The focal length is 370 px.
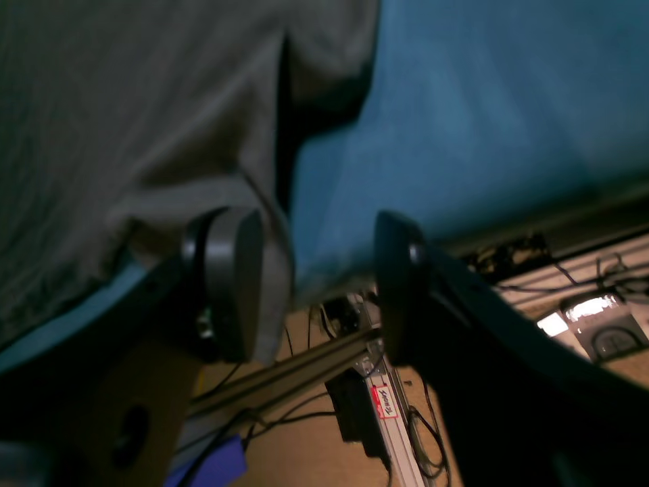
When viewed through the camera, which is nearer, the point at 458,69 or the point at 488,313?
the point at 488,313

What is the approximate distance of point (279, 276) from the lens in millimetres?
160

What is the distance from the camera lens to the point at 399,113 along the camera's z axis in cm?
13.8

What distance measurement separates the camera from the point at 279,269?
16.0 cm

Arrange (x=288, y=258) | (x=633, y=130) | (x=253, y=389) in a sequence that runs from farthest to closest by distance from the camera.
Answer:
1. (x=253, y=389)
2. (x=288, y=258)
3. (x=633, y=130)

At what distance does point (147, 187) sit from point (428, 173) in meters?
0.155

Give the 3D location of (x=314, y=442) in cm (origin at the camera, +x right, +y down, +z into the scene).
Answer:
(-3.1, 56.5, 105.1)

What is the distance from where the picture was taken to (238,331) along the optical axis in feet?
0.295

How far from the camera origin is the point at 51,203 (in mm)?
322

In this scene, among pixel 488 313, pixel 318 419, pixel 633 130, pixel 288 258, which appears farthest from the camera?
pixel 318 419

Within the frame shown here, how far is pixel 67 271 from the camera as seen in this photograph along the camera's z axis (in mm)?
290

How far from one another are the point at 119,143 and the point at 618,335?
80.5cm

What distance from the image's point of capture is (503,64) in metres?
0.121

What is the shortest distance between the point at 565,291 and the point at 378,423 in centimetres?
50.2

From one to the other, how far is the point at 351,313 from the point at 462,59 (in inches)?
31.72

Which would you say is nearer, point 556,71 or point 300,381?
point 556,71

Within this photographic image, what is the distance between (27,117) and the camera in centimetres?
35.9

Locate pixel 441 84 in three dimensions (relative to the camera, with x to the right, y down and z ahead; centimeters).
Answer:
(4.1, -5.5, 13.0)

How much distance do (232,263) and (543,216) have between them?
99 millimetres

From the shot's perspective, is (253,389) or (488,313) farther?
(253,389)

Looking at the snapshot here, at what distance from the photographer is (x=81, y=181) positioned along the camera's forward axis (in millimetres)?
290

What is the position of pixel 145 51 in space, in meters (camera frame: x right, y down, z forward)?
(-0.118, -0.127, 0.241)

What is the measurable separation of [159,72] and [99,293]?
165mm
